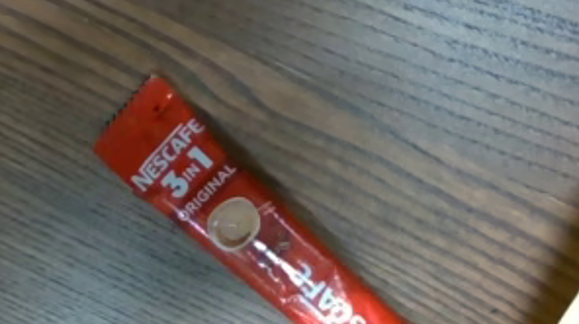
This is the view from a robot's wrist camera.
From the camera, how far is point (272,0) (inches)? 8.0 inches
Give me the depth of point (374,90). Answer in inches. 8.3 inches
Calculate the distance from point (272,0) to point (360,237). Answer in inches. 3.3 inches
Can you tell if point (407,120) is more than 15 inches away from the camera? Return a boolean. False
